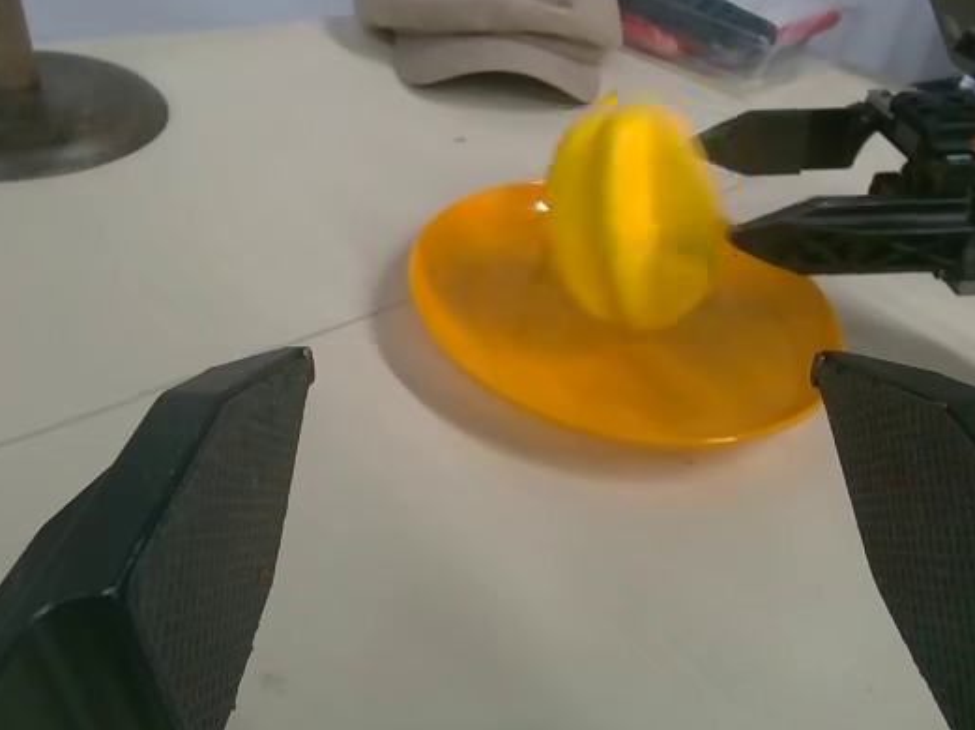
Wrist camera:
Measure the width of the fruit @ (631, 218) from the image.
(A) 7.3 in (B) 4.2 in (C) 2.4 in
(C)

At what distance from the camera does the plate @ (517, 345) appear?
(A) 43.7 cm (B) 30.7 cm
(B)

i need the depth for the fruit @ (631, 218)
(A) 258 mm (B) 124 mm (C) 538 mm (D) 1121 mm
(A)

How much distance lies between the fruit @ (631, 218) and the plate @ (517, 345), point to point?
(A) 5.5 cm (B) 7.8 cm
(B)

